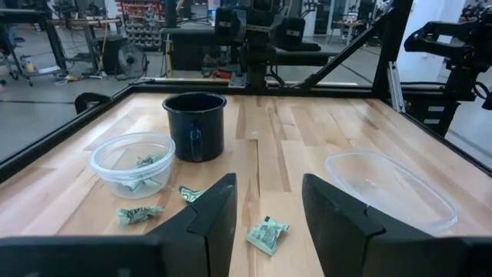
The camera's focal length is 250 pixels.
Q: Which lies nearer to the arm's fingertips, the green-and-white packet at (264,235) or the black mug?
1. the black mug
2. the green-and-white packet
A: 2.
